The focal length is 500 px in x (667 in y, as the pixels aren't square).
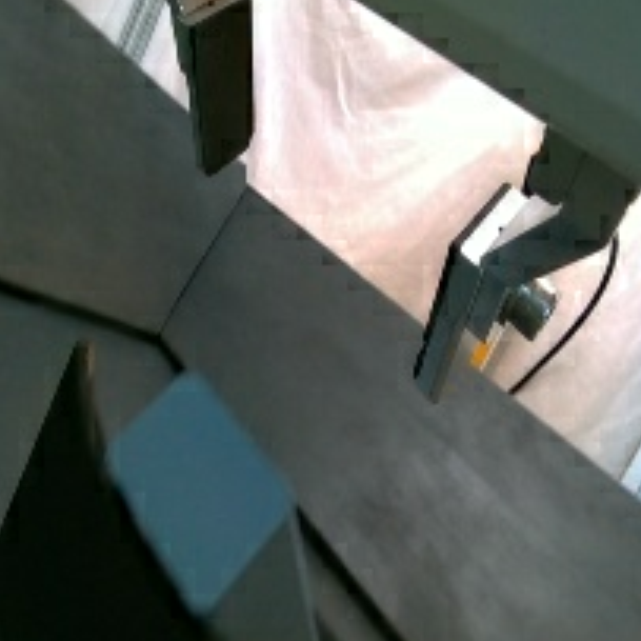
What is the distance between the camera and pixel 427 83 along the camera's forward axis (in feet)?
2.170

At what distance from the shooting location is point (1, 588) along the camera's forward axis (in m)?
0.158

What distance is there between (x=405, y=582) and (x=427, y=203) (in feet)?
1.258

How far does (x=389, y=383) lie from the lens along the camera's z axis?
17.31 inches

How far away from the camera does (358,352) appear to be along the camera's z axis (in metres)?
0.461

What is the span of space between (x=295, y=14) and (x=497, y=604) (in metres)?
0.693

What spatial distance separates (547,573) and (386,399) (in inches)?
6.02

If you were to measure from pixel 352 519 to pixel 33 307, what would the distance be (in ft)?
0.867

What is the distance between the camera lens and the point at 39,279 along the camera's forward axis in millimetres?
360

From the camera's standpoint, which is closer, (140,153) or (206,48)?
(206,48)

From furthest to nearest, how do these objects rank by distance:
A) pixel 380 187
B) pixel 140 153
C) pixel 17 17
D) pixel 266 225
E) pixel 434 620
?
pixel 380 187 → pixel 266 225 → pixel 140 153 → pixel 17 17 → pixel 434 620

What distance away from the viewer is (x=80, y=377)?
156 millimetres

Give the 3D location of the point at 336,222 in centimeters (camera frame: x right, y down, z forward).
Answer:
(2.0, -9.8, 67.1)

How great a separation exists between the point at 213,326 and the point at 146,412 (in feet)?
1.088

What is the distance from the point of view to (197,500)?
0.127 meters

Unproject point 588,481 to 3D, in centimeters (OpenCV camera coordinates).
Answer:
(20.7, 9.4, 39.1)

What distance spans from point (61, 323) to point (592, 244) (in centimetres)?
36.9

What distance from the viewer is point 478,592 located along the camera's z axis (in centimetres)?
33.2

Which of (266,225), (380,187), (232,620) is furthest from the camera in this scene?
(380,187)

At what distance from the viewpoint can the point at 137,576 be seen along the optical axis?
0.130 meters

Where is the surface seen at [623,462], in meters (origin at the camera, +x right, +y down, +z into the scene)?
(0.281, 0.099, 0.472)

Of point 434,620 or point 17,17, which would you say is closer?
point 434,620

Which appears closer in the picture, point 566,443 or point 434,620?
point 434,620
